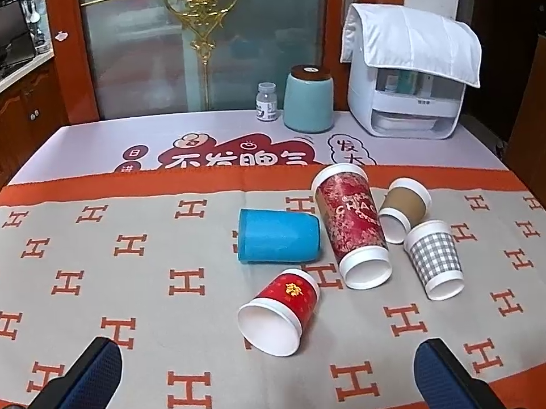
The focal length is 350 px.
(1) Which way, left or right, would the teal canister travel in the picture if someone kicked it straight at the brown cup near <403, 209>?
Solution: Right.
(2) Would a depth camera at this viewpoint give the tall red patterned cup near <353, 223> a lesser depth reading than the small white bottle near <267, 101>?
Solution: Yes.
(3) Which way would a fan aimed from the small white bottle near <267, 101> at the tall red patterned cup near <353, 223> push the air, left or right as seen by the camera?
Solution: Right.
(4) To carry the grey checked cup near <435, 259> over to the teal canister, should the arm head toward the right side of the frame?
Solution: No.
(5) In a coordinate system for this image where y increases upward, would the small white bottle near <267, 101> get a lower y value than the small red cup near <281, 311>?
Solution: No.
(6) Suppose the brown cup near <403, 209> stays put and the small white bottle near <267, 101> gets nudged toward it. Seen from the camera, does the small white bottle near <267, 101> slide right or left?
Solution: Right.
